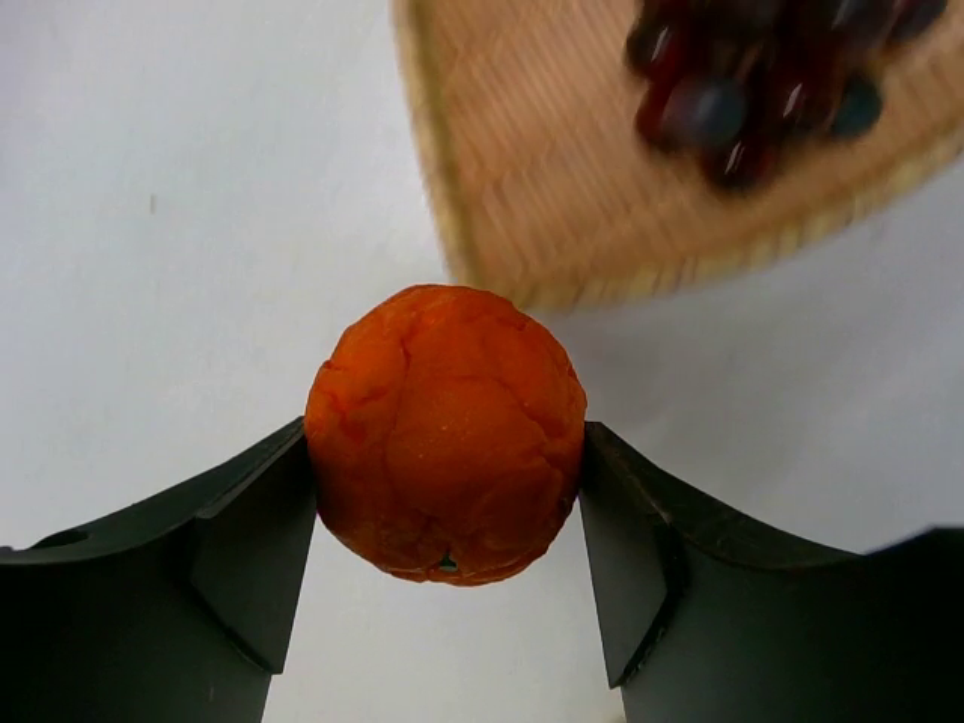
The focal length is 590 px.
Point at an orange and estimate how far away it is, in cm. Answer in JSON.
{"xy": [446, 402], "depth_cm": 10.8}
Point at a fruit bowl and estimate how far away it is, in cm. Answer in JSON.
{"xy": [558, 210], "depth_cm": 20.2}
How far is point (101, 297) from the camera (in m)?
0.301
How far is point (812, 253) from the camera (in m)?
0.205
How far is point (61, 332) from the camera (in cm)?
31.7
